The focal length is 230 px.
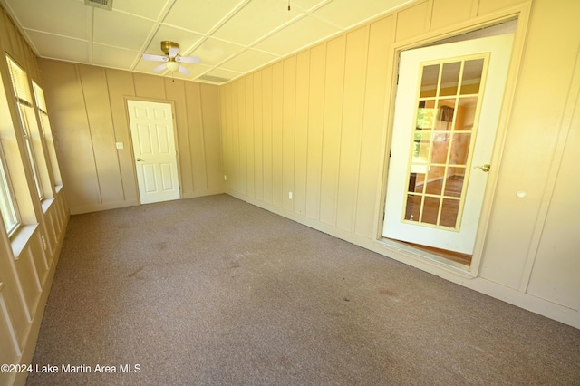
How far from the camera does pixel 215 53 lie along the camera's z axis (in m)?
3.46

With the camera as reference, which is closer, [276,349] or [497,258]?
[276,349]

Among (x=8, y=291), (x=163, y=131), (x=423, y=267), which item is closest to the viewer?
(x=8, y=291)

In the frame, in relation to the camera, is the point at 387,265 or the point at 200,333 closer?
the point at 200,333

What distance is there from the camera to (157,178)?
502cm

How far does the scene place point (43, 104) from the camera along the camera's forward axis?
3652 millimetres

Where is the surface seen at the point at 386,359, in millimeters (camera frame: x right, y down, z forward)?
(614, 1058, 1479)

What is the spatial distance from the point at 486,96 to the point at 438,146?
55cm

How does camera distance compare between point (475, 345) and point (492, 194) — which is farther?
point (492, 194)

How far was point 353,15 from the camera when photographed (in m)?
2.49

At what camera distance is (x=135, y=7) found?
2.30 m

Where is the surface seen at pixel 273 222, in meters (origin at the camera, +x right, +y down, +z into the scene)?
(-0.28, 0.50, 3.93)

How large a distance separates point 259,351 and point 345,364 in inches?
21.7

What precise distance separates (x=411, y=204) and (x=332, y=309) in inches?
61.2

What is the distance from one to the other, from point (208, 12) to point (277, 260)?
2740mm

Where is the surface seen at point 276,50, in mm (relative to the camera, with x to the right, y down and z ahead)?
(-191, -2078, 3385)

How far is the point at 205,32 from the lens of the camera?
9.20 ft

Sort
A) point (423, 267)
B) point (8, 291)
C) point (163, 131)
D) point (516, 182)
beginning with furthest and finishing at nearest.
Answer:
point (163, 131) > point (423, 267) > point (516, 182) > point (8, 291)

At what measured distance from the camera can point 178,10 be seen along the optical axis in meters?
2.35

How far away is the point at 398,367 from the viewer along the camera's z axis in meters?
1.43

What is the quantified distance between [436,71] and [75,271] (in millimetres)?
4199

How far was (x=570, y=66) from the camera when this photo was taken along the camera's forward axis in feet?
5.31

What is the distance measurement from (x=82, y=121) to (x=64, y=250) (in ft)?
8.21
